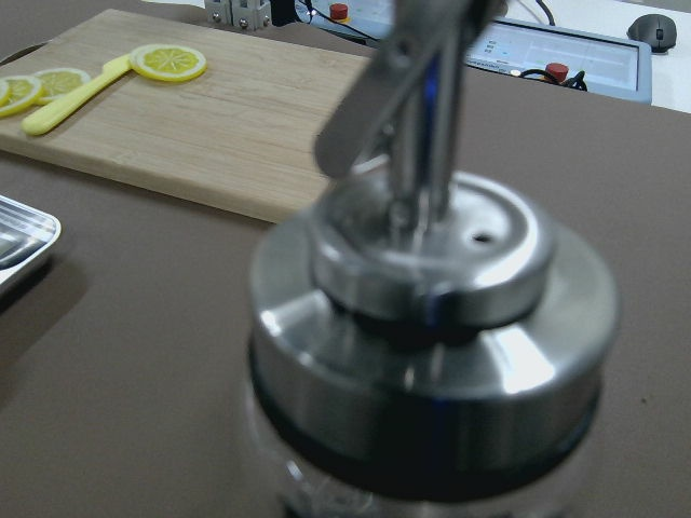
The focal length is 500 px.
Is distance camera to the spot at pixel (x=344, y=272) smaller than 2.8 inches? no
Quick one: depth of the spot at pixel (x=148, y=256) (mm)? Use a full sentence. From where the picture was taken, the spot at pixel (x=148, y=256) is about 306 millimeters away.
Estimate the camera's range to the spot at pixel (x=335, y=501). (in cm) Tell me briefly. The depth of the spot at pixel (x=335, y=501) is 19.0 centimeters.
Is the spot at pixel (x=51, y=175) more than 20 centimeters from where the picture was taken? yes
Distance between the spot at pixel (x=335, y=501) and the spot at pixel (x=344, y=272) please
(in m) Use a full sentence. The Euclidean distance from the spot at pixel (x=335, y=501) to the spot at pixel (x=344, y=272) measures 0.096 meters.
